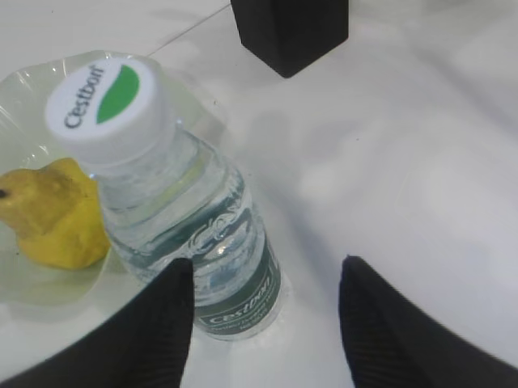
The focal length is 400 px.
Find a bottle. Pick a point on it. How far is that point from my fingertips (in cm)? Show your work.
Where the fingertips would meet: at (267, 285), depth ≈ 12.0 cm
Bottle: at (176, 201), depth ≈ 13.0 cm
Ahead = object depth − fingertip depth = 13.0 − 12.0 = 1.0 cm
Right of the fingertips ≈ -2.9 cm
Down from the fingertips ≈ -2.5 cm
Straight-line distance = √(ahead² + right² + down²) = √(1.0² + (-2.9)² + (-2.5)²) = 4.0 cm
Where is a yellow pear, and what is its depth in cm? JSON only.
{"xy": [49, 204], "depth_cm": 23.3}
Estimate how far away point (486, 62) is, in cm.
32.3
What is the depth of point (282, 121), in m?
0.328
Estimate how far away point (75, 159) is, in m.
0.110
